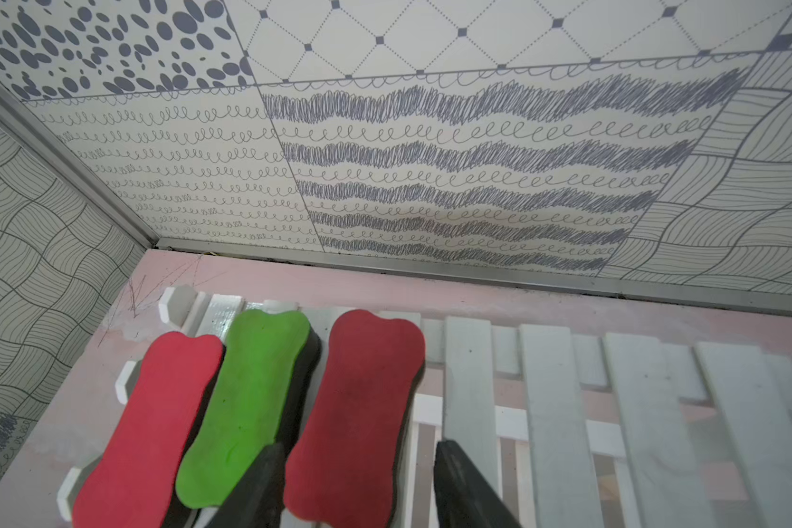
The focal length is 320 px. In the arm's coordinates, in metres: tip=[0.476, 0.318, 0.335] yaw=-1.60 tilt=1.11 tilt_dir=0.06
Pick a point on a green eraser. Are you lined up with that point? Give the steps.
Green eraser: at (249, 402)
Where the gripper would land if lowered straight down: (362, 465)
Error right in the picture ≈ -0.044 m
Error up in the picture ≈ 0.021 m
Picture right, in the arm's axes = (cos(yaw), sin(yaw)) = (cos(-1.60), sin(-1.60)) = (-0.029, -1.000)
Picture up, in the arm's axes = (-sin(yaw), cos(yaw)) = (1.000, -0.029)
Move = error right · picture right + error up · picture up = -0.044 · (-0.029, -1.000) + 0.021 · (1.000, -0.029) = (0.022, 0.043) m
Target = tip + move = (0.476, 0.318) + (0.022, 0.043) = (0.498, 0.361) m
Length of the move = √(0.022² + 0.043²) = 0.048 m
Lined up (within 0.02 m)? 0.048 ≥ 0.02, so no
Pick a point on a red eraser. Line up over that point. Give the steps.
Red eraser: at (145, 443)
Where the gripper would land if lowered straight down: (362, 465)
Error right in the picture ≈ -0.083 m
Error up in the picture ≈ 0.009 m
Picture right, in the arm's axes = (cos(yaw), sin(yaw)) = (cos(-1.60), sin(-1.60)) = (-0.029, -1.000)
Picture up, in the arm's axes = (-sin(yaw), cos(yaw)) = (1.000, -0.029)
Move = error right · picture right + error up · picture up = -0.083 · (-0.029, -1.000) + 0.009 · (1.000, -0.029) = (0.011, 0.083) m
Target = tip + move = (0.476, 0.318) + (0.011, 0.083) = (0.487, 0.401) m
Length of the move = √(0.011² + 0.083²) = 0.084 m
Lined up before the move (within 0.02 m)? 0.084 ≥ 0.02, so no
